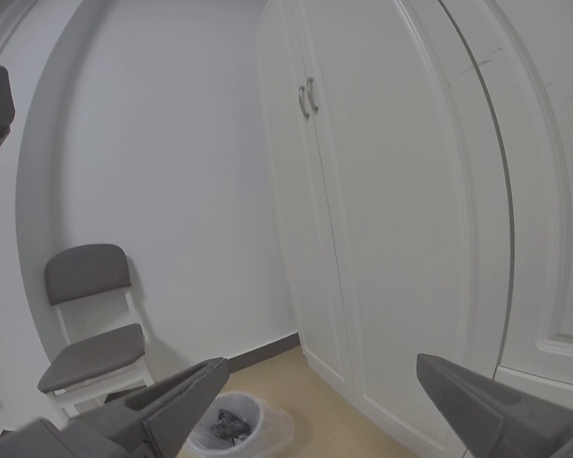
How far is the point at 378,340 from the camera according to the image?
415 millimetres

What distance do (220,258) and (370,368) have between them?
0.810 meters

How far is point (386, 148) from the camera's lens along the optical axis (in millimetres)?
339

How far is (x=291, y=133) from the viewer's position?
0.658 metres

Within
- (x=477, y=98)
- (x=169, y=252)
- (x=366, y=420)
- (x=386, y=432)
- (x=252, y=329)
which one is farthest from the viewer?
(x=252, y=329)

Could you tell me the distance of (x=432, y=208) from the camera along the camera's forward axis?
0.272 metres

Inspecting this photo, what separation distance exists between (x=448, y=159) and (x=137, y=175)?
3.702 feet

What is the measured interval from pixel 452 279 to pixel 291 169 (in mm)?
580

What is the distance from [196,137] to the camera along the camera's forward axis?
3.213 feet

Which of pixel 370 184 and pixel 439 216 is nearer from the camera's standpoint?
pixel 439 216

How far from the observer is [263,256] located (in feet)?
3.541

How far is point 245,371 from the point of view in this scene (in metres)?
0.948

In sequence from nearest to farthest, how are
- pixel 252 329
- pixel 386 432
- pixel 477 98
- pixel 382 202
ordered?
pixel 477 98, pixel 382 202, pixel 386 432, pixel 252 329

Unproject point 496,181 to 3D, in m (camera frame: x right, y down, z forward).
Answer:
(0.264, -0.073, 0.179)

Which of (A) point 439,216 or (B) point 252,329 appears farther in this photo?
(B) point 252,329

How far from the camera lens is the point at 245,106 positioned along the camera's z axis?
3.571ft

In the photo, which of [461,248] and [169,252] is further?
[169,252]

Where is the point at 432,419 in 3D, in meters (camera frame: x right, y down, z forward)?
(0.319, 0.427, 0.264)

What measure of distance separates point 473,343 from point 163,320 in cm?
112.8

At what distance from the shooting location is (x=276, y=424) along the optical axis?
1.299ft

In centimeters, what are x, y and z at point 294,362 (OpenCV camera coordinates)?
(2.5, 70.6, 95.1)

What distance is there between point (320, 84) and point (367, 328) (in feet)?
2.110

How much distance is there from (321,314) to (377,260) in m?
0.352
